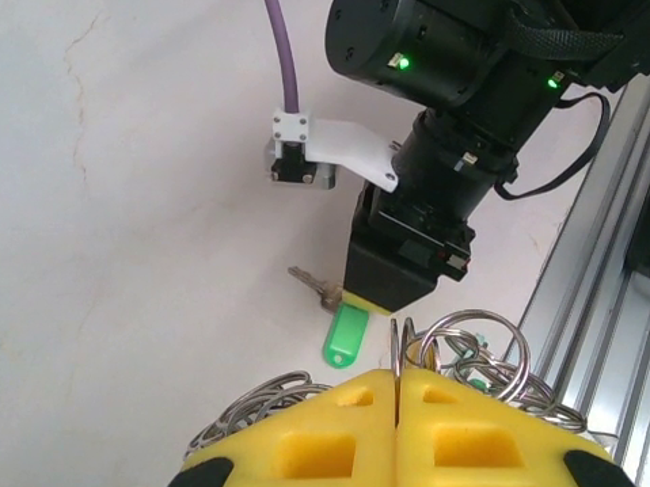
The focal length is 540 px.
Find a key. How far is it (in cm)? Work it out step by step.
Pixel: (327, 289)
Edge pixels: (292, 276), (341, 300)
Apparent size = √((341 − 292)² + (300 − 276)²) = 55 px
True size ≈ 4.0 cm
Distance from the camera = focal length × true size / apparent size = 540 × 4.0 / 55 = 39.3 cm
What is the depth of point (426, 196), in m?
0.276
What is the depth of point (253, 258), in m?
0.389
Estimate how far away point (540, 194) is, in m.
0.457
